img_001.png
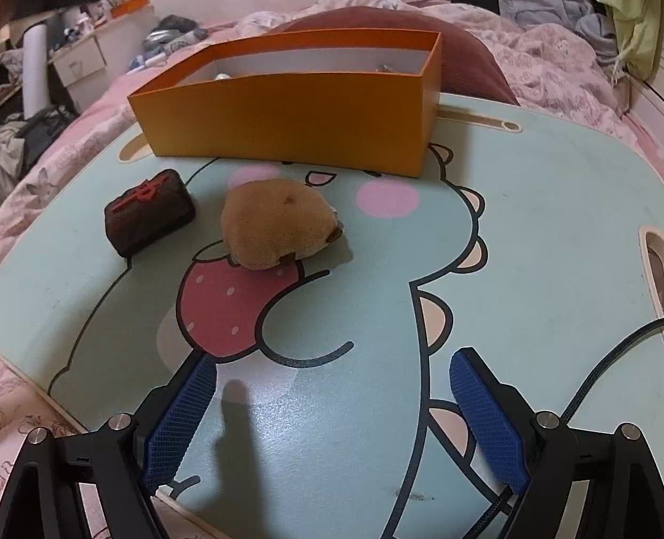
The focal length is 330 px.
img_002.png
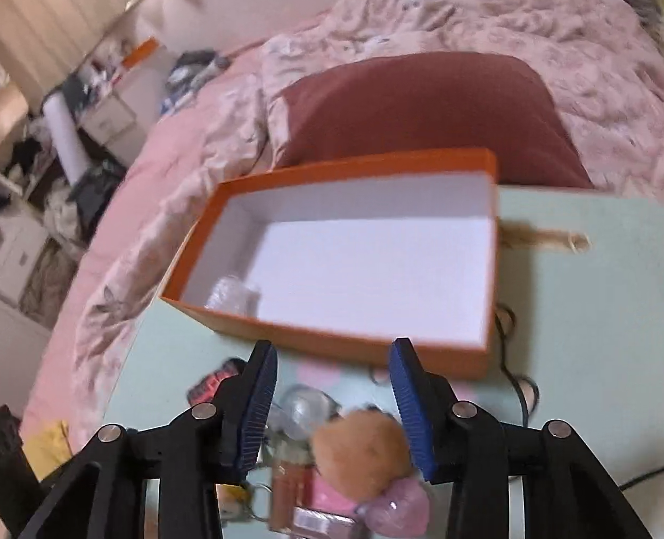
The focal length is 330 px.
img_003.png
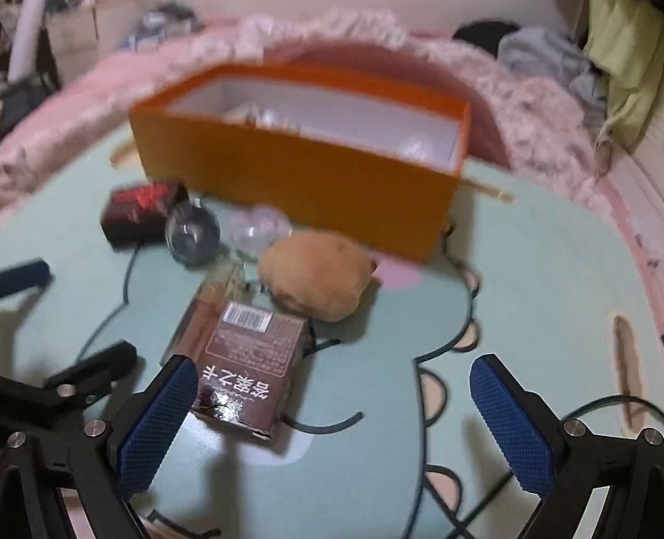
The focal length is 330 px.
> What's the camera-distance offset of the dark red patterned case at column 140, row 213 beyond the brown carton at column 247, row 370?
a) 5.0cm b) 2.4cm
a
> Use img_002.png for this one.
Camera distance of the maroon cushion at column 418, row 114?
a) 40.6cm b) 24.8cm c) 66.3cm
b
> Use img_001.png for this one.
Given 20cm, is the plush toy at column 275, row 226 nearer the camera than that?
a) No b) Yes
b
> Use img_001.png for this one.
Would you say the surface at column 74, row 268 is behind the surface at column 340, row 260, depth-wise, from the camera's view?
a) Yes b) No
a
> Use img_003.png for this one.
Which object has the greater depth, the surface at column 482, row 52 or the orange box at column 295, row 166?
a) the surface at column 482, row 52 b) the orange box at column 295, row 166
a
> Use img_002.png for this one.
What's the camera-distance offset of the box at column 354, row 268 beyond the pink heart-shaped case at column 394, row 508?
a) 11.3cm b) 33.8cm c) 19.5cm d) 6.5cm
a
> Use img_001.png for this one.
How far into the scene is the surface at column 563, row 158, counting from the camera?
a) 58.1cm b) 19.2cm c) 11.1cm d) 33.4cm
b
